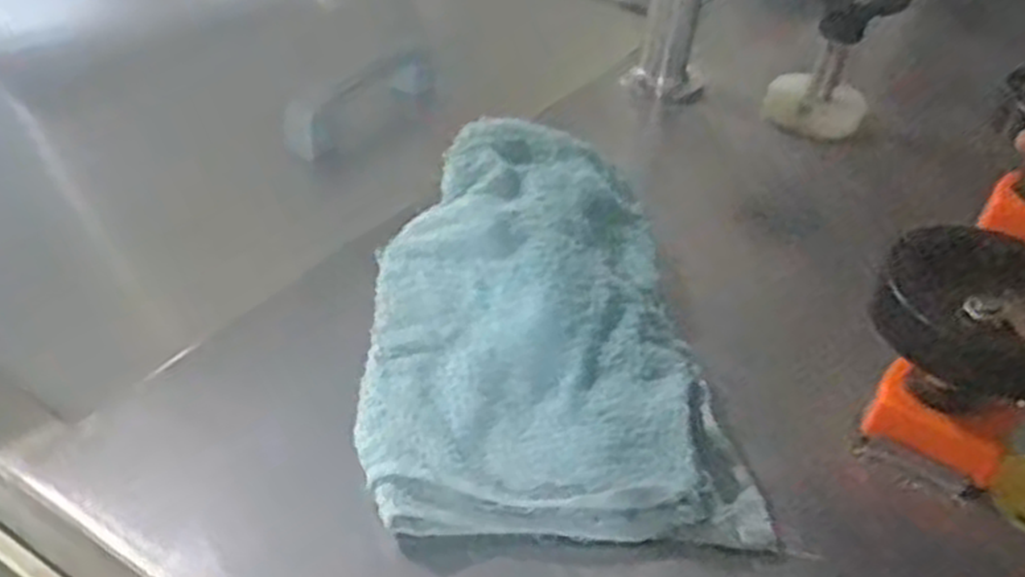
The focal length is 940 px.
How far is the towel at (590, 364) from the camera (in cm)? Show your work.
Opposite edges: (541, 124), (541, 542)
Actual size ≈ 22.9 cm
Size in the image = 542 − 124 = 418 px
Distance from the camera = focal length × actual size / size in the image = 940 × 22.9 / 418 = 51.5 cm
